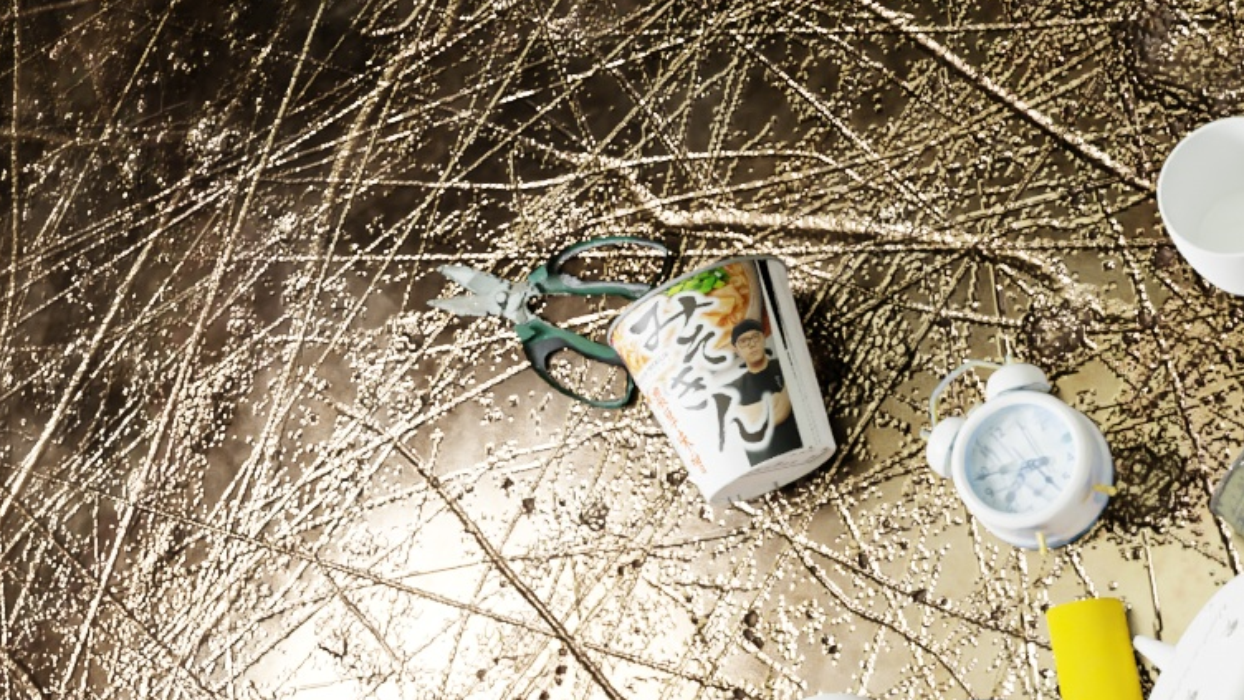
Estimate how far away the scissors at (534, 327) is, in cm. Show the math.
Opposite edges: (440, 270), (672, 270)
True span parallel to the image plane ≈ 16.6 cm
Span in pixels = 672 − 440 = 232 px
Focal length ≈ 1520 px
Depth = focal length × true span / span in pixels = 1520 × 16.6 / 232 = 108.8 cm
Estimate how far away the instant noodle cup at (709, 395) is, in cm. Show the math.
Opposite edges: (685, 273), (768, 491)
True span parallel to the image plane ≈ 14.6 cm
Span in pixels = √((768 − 685)² + (491 − 273)²) = 233 px
Depth = focal length × true span / span in pixels = 1520 × 14.6 / 233 = 95.2 cm
